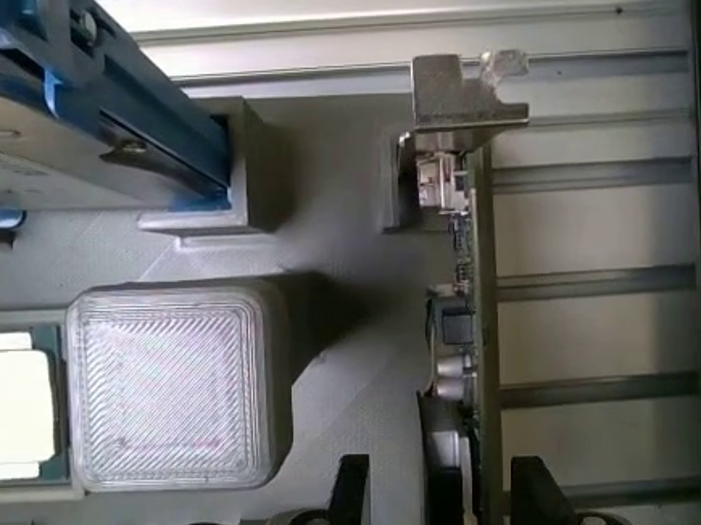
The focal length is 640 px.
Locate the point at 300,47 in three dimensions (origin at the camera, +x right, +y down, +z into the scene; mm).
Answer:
(-18, -78, 234)

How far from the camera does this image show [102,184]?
0.171 metres

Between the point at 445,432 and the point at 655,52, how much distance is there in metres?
0.164

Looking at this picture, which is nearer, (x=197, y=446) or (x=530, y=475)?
(x=197, y=446)

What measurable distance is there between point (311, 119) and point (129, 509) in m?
0.153

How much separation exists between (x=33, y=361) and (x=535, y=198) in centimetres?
18.2

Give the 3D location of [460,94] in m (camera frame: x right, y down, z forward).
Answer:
(0.018, -0.027, 0.103)

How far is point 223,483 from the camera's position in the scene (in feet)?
0.282

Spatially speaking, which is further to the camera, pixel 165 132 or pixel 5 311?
pixel 5 311

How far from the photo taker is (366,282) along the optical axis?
0.739 ft

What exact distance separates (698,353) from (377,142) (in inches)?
5.47

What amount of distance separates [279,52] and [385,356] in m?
0.117

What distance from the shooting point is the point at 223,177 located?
0.609ft

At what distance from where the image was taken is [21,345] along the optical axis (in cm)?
21.7

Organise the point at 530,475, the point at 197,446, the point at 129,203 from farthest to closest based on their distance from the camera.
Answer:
the point at 129,203 → the point at 530,475 → the point at 197,446

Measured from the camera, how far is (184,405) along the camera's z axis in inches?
3.35

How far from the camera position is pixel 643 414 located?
22.4 centimetres

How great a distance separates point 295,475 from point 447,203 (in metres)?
0.125

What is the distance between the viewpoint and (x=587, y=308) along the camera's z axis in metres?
0.226

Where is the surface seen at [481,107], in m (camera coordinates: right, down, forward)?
(0.021, -0.025, 0.103)

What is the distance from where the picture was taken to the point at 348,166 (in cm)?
22.7

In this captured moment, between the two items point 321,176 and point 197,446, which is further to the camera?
point 321,176

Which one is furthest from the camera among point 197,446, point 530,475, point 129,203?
point 129,203
